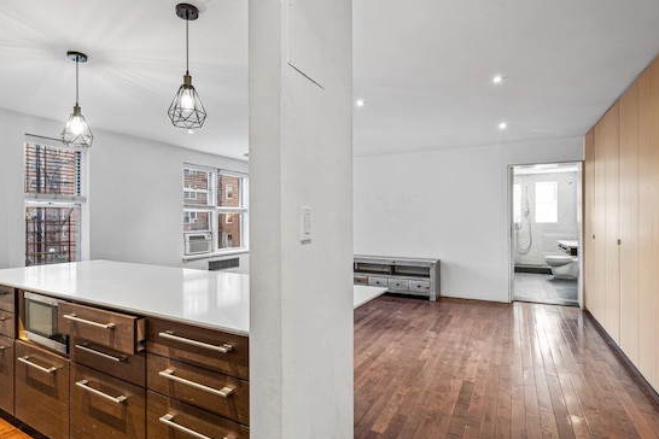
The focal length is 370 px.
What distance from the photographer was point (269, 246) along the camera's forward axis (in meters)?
1.15

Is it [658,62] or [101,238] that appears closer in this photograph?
[658,62]

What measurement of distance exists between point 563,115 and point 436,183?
87.9 inches

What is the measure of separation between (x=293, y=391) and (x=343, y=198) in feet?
2.53

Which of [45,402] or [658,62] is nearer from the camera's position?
[45,402]

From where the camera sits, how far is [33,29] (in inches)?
86.4

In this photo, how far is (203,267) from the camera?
619cm

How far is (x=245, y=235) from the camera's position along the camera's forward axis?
7296 mm

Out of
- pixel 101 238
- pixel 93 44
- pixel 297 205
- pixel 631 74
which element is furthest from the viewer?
pixel 101 238

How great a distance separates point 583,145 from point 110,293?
595 cm

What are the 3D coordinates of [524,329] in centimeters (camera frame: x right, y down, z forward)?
(228, 130, 445)

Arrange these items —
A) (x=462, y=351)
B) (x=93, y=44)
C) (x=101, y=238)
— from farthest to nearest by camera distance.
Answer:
(x=101, y=238) > (x=462, y=351) > (x=93, y=44)

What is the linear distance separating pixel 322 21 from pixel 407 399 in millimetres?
2466

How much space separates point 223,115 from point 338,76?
9.59 feet

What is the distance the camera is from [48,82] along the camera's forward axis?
304cm

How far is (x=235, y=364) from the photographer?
1374mm

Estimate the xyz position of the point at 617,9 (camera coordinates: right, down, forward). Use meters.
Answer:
(1.58, -1.15, 2.15)

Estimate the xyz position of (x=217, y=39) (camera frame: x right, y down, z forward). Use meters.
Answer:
(-0.72, -1.15, 2.40)

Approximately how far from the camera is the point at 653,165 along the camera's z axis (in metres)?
2.83

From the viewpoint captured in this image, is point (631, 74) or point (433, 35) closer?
point (433, 35)

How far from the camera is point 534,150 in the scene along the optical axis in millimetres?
5584

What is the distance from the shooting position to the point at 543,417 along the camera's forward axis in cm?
247

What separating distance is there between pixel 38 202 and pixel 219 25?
11.0ft
